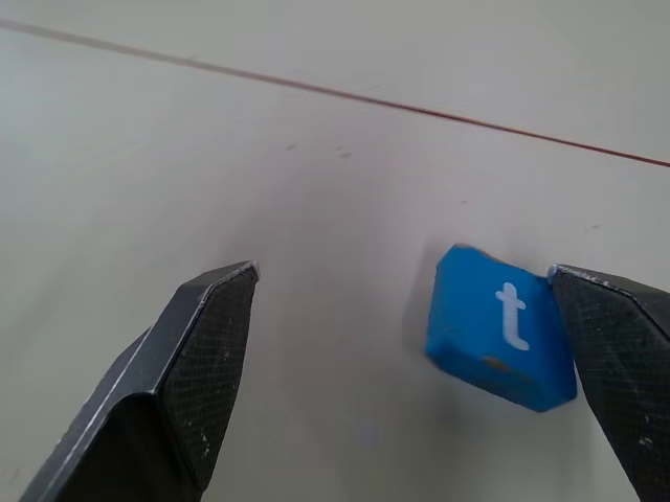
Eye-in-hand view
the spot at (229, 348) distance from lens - 8.0 centimetres.
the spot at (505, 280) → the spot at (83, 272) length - 11.0 centimetres.
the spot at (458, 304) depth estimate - 9.8 centimetres.
